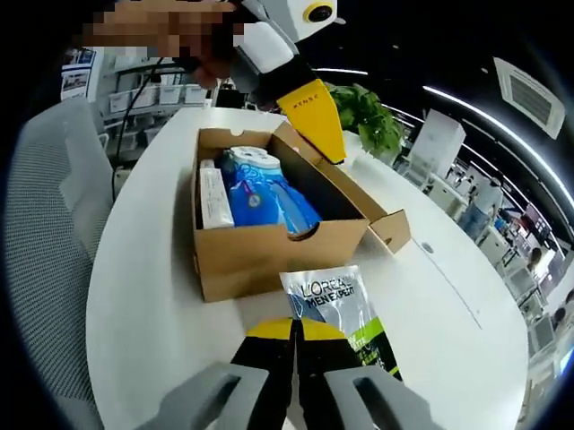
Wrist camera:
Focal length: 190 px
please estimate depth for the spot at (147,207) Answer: Around 216 mm.
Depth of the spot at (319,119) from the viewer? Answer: Around 90 mm.
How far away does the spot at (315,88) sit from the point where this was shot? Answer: Around 77 mm.
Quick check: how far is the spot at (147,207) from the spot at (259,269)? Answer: Around 213 mm.
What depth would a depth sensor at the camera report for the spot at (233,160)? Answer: Around 267 mm.
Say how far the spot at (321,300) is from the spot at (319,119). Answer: Around 115 mm.
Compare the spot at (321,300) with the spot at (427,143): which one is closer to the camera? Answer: The spot at (321,300).
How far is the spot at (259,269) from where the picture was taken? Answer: Around 147 mm.
